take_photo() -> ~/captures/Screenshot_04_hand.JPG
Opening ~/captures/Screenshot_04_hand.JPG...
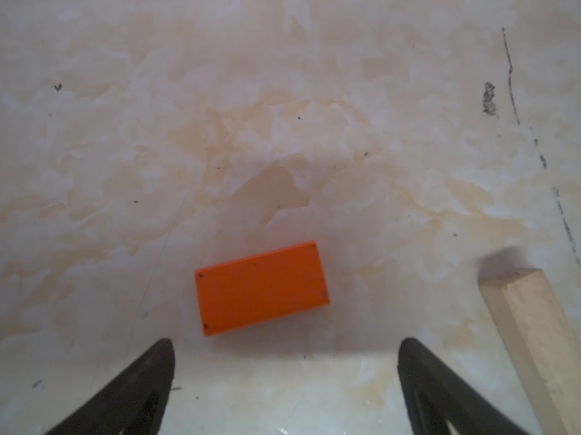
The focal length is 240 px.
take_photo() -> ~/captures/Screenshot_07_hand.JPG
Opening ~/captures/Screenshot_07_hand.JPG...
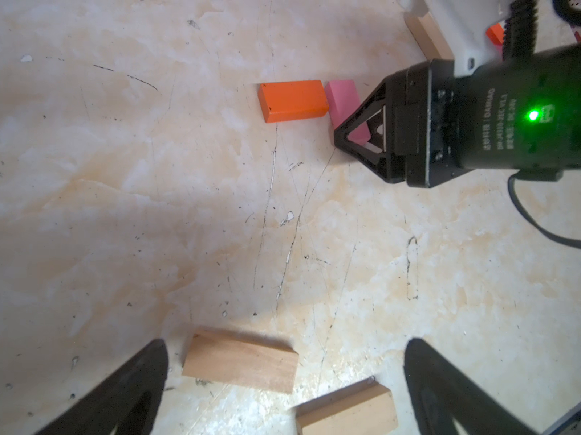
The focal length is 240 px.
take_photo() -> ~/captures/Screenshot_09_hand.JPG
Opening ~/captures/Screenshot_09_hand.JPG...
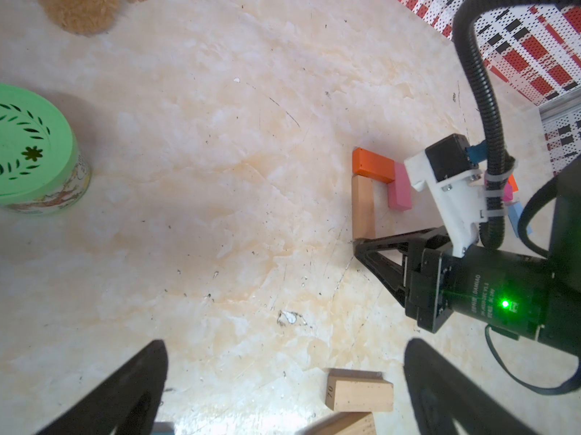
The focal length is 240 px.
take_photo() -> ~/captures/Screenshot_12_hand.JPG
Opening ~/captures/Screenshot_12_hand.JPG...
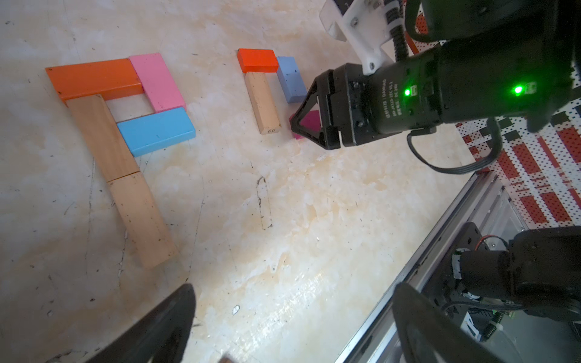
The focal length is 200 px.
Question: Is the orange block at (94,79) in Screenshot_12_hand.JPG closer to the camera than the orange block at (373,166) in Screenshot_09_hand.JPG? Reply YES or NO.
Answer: YES

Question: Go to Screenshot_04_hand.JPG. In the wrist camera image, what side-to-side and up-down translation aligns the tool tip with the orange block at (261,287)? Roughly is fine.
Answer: 0.01 metres left, 0.01 metres up

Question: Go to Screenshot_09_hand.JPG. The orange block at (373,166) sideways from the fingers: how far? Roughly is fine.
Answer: 0.12 metres right

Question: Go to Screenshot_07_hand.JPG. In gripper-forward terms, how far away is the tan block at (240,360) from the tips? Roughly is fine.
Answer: approx. 0.04 metres

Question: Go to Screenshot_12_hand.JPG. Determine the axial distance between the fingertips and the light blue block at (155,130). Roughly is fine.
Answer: approx. 0.13 metres

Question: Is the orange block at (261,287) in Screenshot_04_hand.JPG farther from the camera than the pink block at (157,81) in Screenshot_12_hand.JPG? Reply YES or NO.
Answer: NO

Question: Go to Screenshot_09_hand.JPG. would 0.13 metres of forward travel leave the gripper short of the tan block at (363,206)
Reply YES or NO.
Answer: YES

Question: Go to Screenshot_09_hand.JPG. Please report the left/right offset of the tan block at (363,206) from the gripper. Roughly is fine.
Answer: 0.10 metres right

